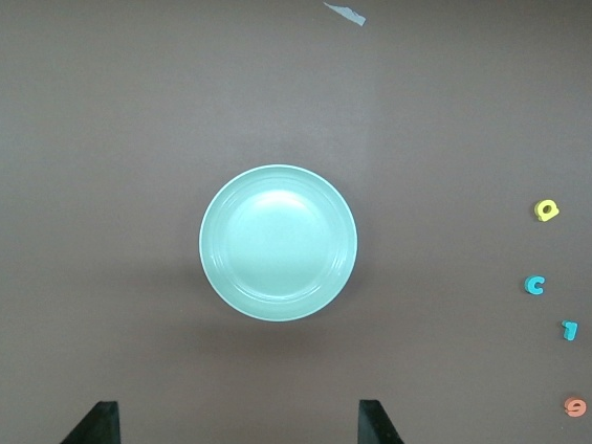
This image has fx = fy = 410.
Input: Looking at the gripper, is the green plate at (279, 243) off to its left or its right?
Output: right
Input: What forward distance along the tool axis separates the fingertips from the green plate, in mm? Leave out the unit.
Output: 370
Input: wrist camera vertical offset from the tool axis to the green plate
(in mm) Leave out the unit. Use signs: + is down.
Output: -46
